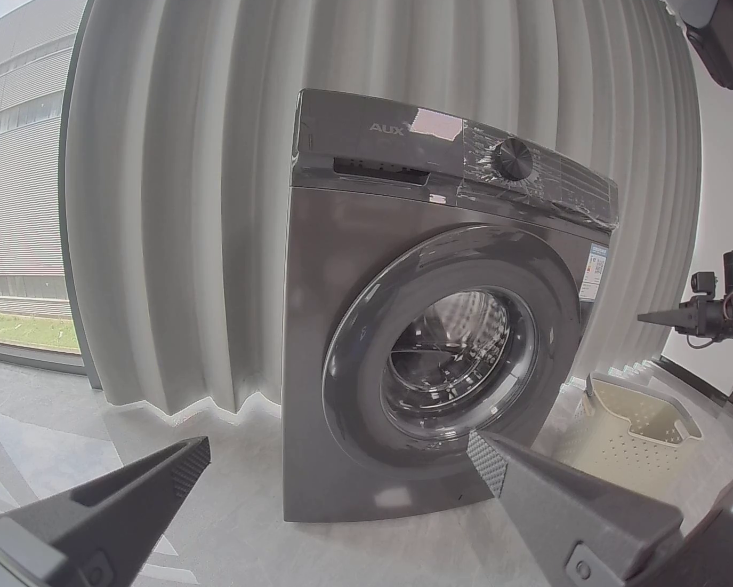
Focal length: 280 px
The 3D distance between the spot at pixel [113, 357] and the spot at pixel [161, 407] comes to 23.1 centimetres.
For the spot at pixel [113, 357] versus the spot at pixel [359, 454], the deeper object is the spot at pixel [113, 357].
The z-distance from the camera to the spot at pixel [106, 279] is 58.8 centimetres.
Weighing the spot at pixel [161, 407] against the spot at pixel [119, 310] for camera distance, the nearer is the spot at pixel [119, 310].
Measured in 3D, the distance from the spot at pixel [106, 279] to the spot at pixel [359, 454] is 81.5 centimetres.
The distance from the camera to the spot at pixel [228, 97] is 52.7 centimetres.
